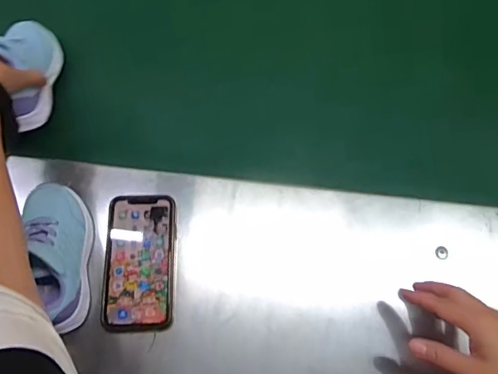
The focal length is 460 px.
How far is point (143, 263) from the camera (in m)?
0.519
